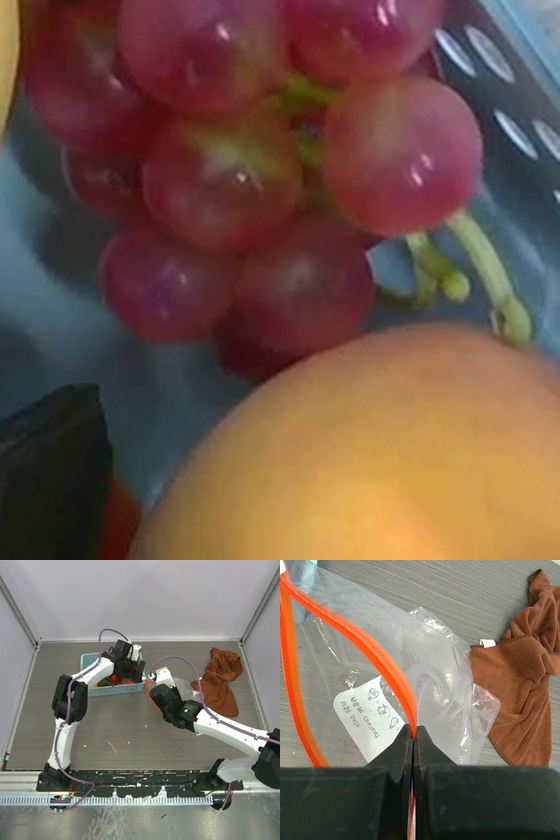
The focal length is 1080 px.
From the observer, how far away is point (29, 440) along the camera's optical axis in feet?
0.403

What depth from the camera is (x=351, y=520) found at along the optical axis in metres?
0.105

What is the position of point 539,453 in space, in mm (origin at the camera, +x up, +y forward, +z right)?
(-18, 109, 27)

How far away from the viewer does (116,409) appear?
0.175 m

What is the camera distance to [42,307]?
17.0 centimetres

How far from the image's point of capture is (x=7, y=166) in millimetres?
163

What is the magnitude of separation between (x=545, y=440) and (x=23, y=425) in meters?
0.059

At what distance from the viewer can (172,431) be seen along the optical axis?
0.176 m

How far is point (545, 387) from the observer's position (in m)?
0.117

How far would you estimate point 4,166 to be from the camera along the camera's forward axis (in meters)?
0.163

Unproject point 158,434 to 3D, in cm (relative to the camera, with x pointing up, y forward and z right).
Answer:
(-2.5, 17.6, -1.9)

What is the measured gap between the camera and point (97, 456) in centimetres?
14.4

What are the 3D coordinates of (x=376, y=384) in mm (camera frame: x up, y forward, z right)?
(-11, 114, 10)
